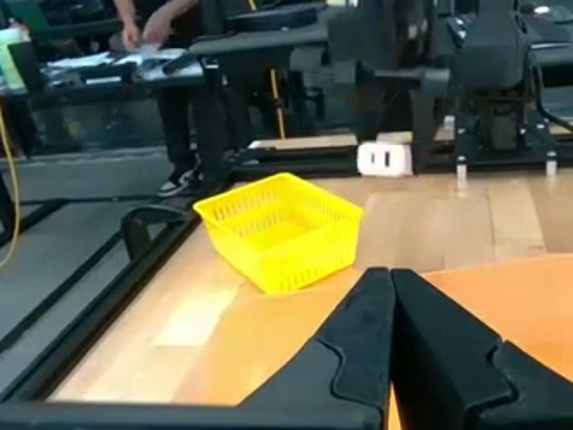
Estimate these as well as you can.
The spot at [178, 323] closer than 26 centimeters to the lens? Format: JSON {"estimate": false}
Let me know the depth of the spot at [23, 120]. I need it in centimeters. Format: JSON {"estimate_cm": 391.7}
So is the spot at [468, 335] further from the camera than 10 centimeters, would you say? Format: JSON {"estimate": false}
What's the distance from my viewpoint to the spot at [447, 289] (centimeters)? Format: JSON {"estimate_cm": 38.5}
What's the camera depth reading for the spot at [551, 21] (centimeters)? Format: JSON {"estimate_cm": 120.0}
Given the spot at [254, 173] and the spot at [99, 373], return the one closer to the camera. Format: JSON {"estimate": "spot at [99, 373]"}
